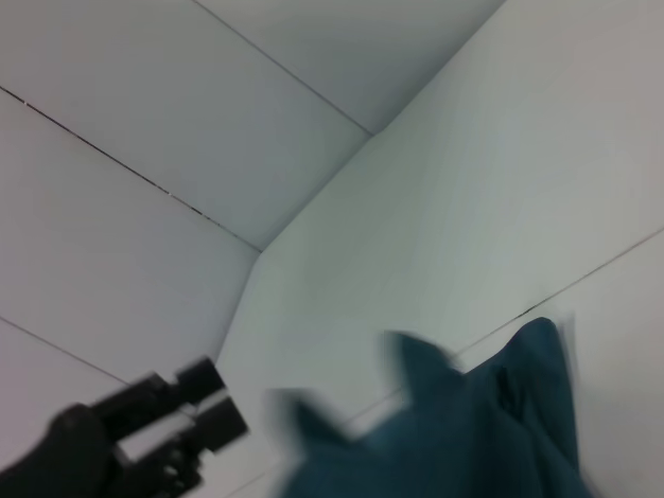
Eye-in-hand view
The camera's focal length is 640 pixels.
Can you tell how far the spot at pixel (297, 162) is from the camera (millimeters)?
1206mm from the camera.
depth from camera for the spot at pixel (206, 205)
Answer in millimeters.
1320mm from the camera.
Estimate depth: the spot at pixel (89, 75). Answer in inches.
It's 44.8in away.
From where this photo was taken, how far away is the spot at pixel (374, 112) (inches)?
Estimated at 43.2in.
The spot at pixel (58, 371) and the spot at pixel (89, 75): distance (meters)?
~0.509m
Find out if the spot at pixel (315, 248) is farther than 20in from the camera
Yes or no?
yes
